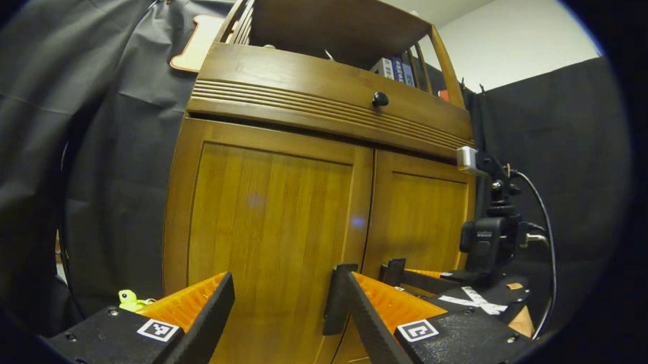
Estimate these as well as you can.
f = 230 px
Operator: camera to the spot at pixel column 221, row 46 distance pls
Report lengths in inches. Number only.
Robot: 11.1
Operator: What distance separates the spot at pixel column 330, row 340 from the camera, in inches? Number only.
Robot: 12.2
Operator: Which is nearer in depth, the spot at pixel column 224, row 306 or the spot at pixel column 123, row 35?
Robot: spot at pixel column 224, row 306
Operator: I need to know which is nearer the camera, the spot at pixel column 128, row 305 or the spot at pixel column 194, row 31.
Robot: spot at pixel column 128, row 305
